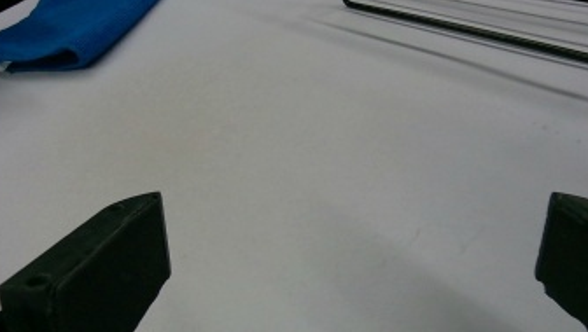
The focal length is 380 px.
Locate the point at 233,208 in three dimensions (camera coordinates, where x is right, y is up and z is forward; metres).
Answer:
(-0.030, -0.022, 0.192)

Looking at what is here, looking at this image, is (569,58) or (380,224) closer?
(380,224)

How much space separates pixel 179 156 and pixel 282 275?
0.355 ft

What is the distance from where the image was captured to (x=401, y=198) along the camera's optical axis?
16.8 centimetres

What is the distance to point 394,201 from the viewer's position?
167 mm

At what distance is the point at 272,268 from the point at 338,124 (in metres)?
0.09

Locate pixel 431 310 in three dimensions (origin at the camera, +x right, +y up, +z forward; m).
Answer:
(0.050, -0.052, 0.134)

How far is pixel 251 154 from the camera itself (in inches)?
8.43

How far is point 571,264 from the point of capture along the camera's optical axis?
7.6 cm

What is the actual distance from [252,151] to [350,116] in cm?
5.8

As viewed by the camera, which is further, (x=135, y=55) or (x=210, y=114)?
(x=135, y=55)

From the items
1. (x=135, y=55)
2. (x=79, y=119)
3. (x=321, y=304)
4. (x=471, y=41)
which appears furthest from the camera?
(x=135, y=55)

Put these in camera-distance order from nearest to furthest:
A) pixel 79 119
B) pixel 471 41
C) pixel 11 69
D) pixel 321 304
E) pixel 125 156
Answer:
pixel 321 304 < pixel 471 41 < pixel 125 156 < pixel 79 119 < pixel 11 69

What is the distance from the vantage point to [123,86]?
30.8cm

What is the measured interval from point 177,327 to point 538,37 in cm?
23.9

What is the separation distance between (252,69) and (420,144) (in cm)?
13.7

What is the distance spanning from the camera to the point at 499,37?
21.7 cm

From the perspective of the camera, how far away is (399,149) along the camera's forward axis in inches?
7.33

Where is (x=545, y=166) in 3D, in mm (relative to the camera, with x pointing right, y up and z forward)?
(108, 0, 157)

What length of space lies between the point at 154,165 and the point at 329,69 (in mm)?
123

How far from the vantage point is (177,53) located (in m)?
0.32

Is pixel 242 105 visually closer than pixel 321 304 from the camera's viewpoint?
No

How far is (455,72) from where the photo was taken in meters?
0.21
